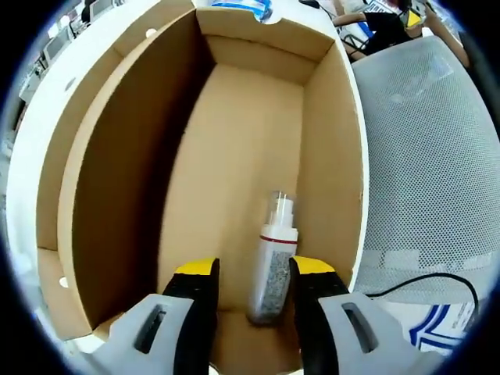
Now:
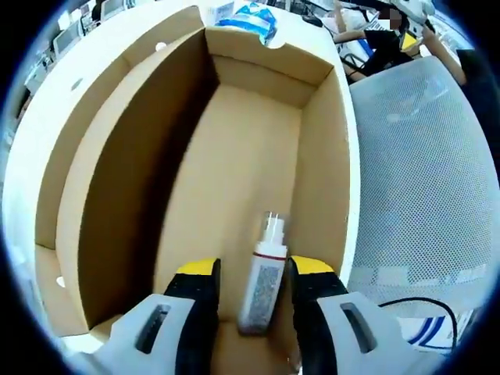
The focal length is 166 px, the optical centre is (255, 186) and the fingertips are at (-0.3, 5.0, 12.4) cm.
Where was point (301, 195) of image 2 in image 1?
[308, 174]
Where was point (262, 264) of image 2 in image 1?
[274, 249]
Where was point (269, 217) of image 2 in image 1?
[278, 198]
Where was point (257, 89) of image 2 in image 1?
[256, 68]
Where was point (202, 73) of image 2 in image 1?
[196, 54]
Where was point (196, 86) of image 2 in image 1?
[190, 68]
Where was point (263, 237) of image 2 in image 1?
[272, 219]
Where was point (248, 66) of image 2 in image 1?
[245, 44]
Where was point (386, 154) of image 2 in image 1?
[391, 135]
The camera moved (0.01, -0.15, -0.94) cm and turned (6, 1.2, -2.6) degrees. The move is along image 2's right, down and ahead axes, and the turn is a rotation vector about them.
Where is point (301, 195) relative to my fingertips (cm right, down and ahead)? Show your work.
In image 1: (308, 174)
Lens distortion: small
Without the rotation = (308, 174) rotated by (-6, -1.2, 2.6) degrees = (304, 194)
Shift in x = 304 - 301 = 3 px, too small to triangulate
Depth by eye: about 16.1 cm
Right of the camera = (x - centre x) * depth / focal length = (301 - 255) * 16.1 / 166 = 4.5 cm
Down from the camera = (y - centre y) * depth / focal length = (195 - 186) * 16.1 / 166 = 0.9 cm
From the fingertips = (right, down, depth) - fingertips = (4.5, 0.9, 16.1) - (-0.3, 5.0, 12.4) = (4.8, -4.1, 3.7) cm
Between the fingers? no
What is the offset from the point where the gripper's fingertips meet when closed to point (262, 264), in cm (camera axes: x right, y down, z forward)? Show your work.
In image 1: (274, 249)
Lens distortion: small
Without the rotation = (274, 249) rotated by (-6, -1.2, 2.6) degrees = (268, 270)
Shift in x = 268 - 262 = 6 px, too small to triangulate
Depth by eye: about 13.0 cm
Right of the camera: about 0.5 cm
Down from the camera: about 6.6 cm
From the fingertips = (right, down, depth) - fingertips = (0.5, 6.6, 13.0) - (-0.3, 5.0, 12.4) = (0.8, 1.6, 0.6) cm
Between the fingers? maybe
